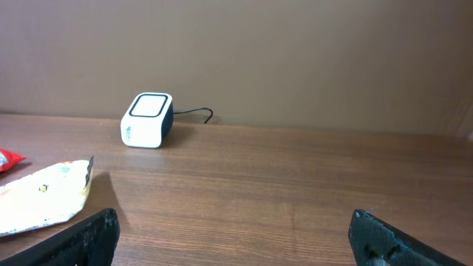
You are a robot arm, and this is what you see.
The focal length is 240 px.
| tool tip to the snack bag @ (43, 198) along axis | 17.2 cm |
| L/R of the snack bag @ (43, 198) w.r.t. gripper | Left |
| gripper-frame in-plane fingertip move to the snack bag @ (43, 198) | Left 25.0 cm; down 13.6 cm |
